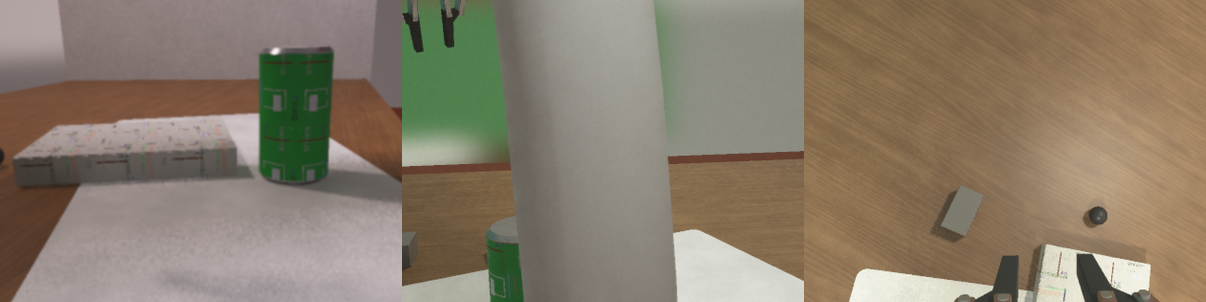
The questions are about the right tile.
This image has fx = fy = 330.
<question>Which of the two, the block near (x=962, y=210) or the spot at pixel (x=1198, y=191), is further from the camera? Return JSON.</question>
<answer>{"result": "spot at pixel (x=1198, y=191)"}</answer>
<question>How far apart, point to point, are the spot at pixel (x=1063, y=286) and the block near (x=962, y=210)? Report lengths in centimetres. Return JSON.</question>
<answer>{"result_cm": 16.0}</answer>
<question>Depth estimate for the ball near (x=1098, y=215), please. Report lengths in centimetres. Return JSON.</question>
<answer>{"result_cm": 43.8}</answer>
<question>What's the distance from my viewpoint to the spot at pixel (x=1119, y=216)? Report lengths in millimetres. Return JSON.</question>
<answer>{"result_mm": 466}</answer>
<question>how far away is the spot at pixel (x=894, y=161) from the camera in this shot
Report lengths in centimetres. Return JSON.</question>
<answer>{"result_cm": 46.0}</answer>
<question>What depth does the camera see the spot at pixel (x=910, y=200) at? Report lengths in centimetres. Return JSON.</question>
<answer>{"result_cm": 44.8}</answer>
